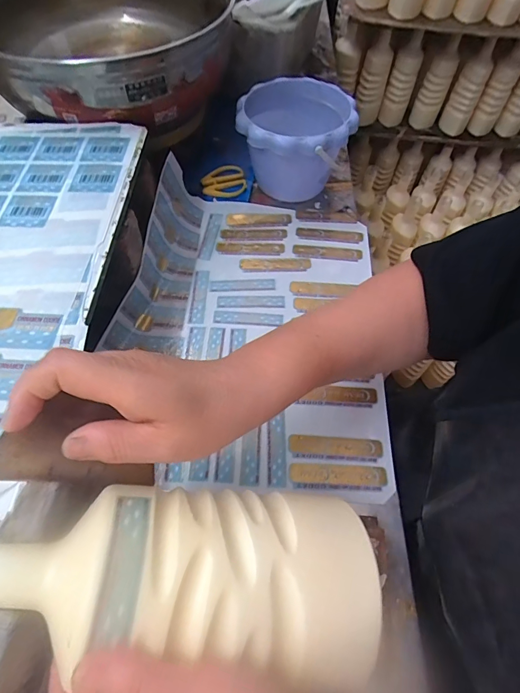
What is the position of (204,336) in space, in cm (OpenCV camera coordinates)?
(-6.5, -1.2, 45.5)

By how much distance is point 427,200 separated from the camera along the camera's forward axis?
1.094 m

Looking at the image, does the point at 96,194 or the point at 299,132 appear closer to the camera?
the point at 96,194

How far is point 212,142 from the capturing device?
61.9cm

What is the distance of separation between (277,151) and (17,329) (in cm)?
35.4

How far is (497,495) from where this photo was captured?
0.235 m

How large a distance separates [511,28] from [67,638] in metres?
1.375

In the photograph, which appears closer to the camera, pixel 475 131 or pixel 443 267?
pixel 443 267

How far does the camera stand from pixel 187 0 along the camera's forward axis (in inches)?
21.61

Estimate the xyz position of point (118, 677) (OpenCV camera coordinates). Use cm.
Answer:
(-6.4, 15.0, 17.6)

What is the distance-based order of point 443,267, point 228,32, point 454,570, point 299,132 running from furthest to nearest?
point 299,132 → point 228,32 → point 443,267 → point 454,570

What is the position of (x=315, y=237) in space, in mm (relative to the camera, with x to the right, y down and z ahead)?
(77, -151, 538)

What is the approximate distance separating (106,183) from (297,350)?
0.274m

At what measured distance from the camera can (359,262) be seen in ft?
1.681

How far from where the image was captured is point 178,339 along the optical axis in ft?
1.481

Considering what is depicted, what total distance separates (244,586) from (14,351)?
9.38 inches

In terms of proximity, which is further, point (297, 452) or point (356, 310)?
point (297, 452)

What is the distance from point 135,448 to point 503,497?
218 millimetres

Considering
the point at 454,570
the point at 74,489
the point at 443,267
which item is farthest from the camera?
the point at 443,267

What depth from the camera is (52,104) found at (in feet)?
1.392

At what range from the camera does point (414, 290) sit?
316 mm

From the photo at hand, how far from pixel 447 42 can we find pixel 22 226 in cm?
111.6

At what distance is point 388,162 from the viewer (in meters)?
1.272
